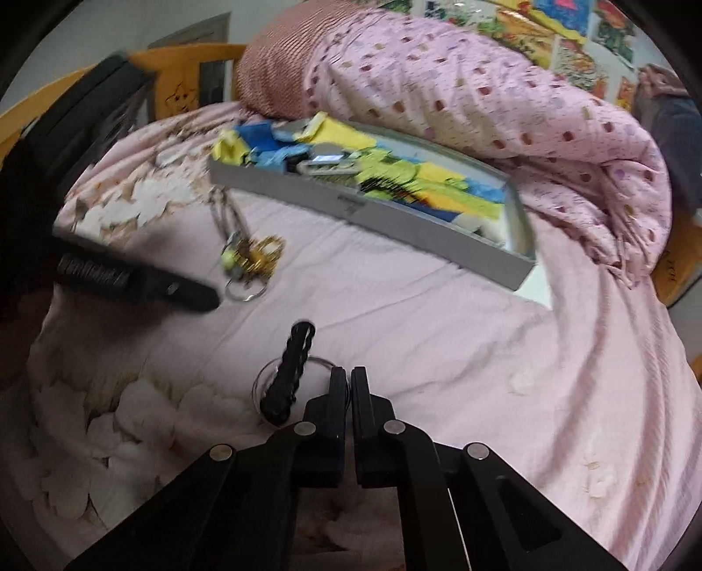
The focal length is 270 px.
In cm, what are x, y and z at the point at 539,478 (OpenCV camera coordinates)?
(10.4, 9.2, 9.4)

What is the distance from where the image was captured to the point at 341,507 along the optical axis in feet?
0.294

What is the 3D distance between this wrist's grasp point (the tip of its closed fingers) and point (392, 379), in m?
0.023

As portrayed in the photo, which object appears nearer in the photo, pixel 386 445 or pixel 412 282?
pixel 386 445

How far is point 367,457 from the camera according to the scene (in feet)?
0.225

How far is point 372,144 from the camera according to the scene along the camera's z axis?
1.235 ft

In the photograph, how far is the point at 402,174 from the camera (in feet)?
1.059

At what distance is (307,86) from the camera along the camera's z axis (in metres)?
0.358

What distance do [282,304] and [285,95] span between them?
18.97 inches

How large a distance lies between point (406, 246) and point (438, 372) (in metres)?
0.115

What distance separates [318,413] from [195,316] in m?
0.102

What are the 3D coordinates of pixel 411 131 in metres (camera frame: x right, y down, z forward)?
(0.102, -0.273, 0.349)

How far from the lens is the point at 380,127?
0.369 metres

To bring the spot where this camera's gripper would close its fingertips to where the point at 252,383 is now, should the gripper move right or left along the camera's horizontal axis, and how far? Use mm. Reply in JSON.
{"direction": "left", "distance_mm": 48}

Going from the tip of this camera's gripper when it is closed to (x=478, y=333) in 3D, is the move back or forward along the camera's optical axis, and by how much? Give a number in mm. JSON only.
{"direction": "forward", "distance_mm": 33}

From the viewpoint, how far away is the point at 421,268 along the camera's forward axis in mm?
198

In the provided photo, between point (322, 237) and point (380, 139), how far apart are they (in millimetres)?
281

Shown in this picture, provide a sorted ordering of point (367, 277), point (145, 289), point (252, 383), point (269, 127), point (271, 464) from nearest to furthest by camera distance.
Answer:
point (271, 464) < point (145, 289) < point (252, 383) < point (367, 277) < point (269, 127)

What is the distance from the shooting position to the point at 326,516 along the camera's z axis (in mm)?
86

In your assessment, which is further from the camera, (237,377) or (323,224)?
(323,224)

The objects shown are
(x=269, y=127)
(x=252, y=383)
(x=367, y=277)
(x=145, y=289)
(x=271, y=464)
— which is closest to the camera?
(x=271, y=464)

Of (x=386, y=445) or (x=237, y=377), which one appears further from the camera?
(x=237, y=377)

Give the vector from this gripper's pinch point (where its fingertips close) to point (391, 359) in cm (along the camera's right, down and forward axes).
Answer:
(2.4, -0.8, 1.4)

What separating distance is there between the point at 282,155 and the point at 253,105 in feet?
1.268

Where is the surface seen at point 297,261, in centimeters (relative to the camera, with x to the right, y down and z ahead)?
(-3.4, -3.2, 18.5)

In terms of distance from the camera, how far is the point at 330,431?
0.251 ft

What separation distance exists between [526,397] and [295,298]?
15.6 centimetres
